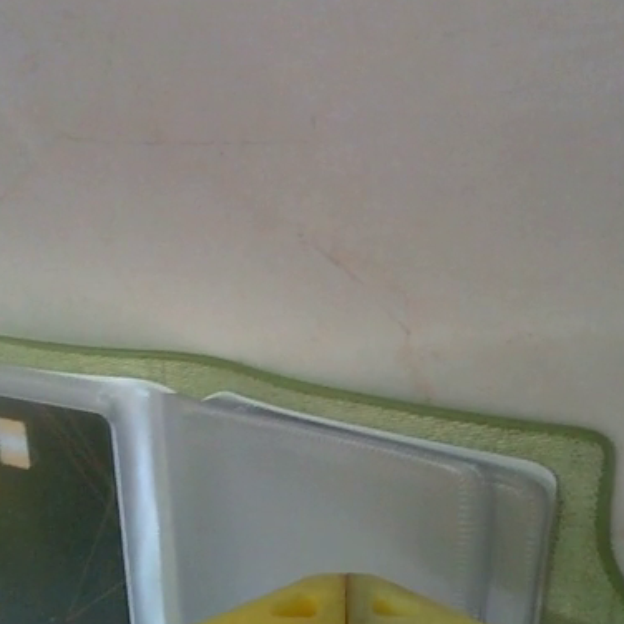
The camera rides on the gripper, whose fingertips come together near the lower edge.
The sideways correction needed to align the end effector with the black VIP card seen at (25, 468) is 7.0 cm to the left.
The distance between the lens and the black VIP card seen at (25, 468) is 14.2 cm.
